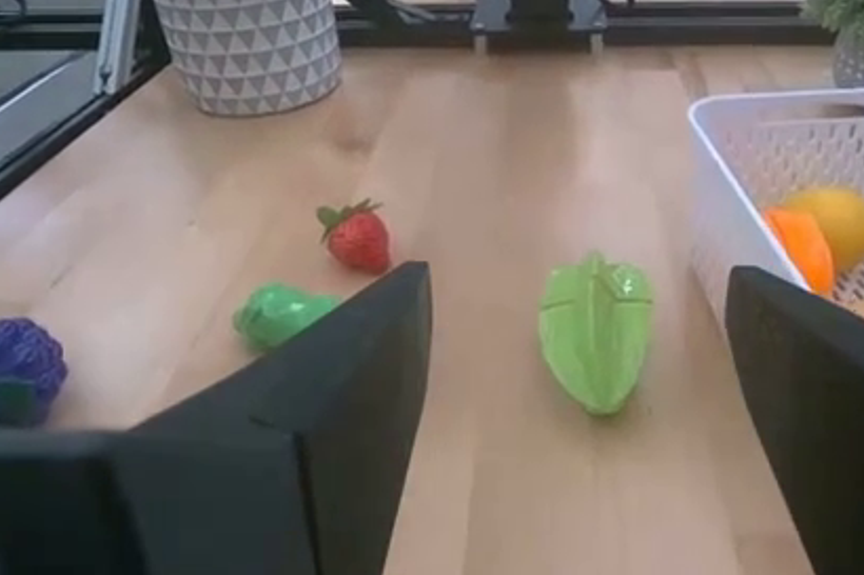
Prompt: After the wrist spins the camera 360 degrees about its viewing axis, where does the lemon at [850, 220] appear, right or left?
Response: Right

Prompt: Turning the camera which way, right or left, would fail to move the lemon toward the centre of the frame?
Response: Left

